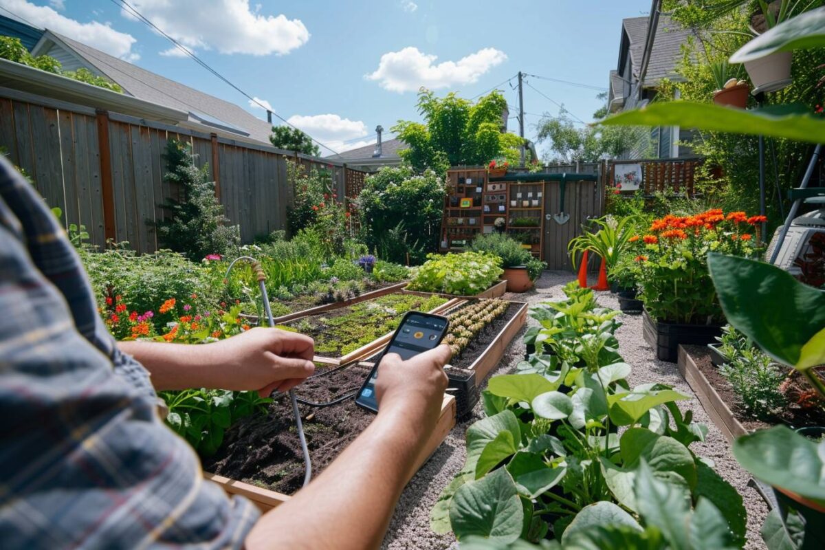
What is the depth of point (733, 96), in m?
3.74
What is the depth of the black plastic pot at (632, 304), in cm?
462.5
